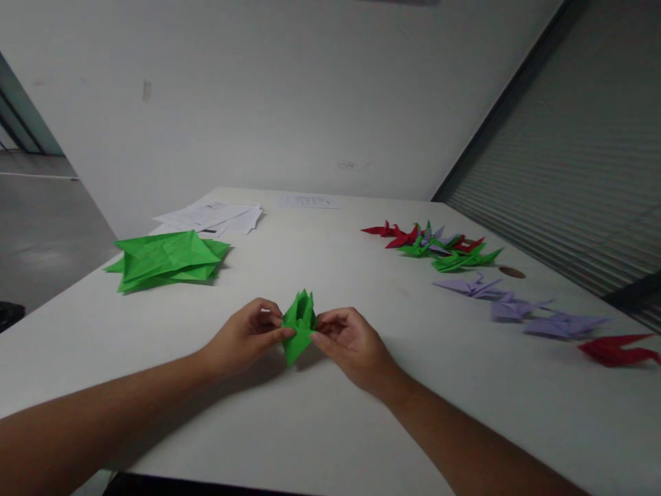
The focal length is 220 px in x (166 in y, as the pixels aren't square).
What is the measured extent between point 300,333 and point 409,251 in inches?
18.64

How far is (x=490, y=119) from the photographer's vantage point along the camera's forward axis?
104.6 cm

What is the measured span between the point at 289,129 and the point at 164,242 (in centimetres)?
94.1

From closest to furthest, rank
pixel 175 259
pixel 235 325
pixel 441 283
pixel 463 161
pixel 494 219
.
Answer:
pixel 235 325 < pixel 175 259 < pixel 441 283 < pixel 494 219 < pixel 463 161

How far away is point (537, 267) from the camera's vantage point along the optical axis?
30.06 inches

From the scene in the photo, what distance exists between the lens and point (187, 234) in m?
0.521

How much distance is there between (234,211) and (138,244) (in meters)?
0.356

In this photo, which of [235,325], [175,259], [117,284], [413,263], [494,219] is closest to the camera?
[235,325]

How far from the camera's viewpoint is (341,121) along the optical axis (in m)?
1.056

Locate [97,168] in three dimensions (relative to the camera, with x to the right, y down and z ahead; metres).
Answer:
(-1.194, -0.544, 0.883)

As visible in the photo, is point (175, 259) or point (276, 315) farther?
point (175, 259)

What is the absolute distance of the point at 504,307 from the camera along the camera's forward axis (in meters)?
0.528

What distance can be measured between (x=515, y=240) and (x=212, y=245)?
3.227 ft

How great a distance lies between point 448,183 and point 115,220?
184.4cm

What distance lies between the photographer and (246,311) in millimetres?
276

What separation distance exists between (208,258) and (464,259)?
64.3cm

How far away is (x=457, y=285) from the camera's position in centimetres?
57.5

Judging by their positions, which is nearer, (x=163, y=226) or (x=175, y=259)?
(x=175, y=259)

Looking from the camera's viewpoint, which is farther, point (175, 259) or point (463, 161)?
point (463, 161)

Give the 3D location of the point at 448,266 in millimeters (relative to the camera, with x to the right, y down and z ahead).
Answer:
(281, 60, 629)

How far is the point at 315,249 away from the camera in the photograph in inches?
24.39

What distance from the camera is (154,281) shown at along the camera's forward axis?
0.378 meters

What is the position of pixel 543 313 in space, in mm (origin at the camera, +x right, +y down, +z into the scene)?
(390, 166, 518)
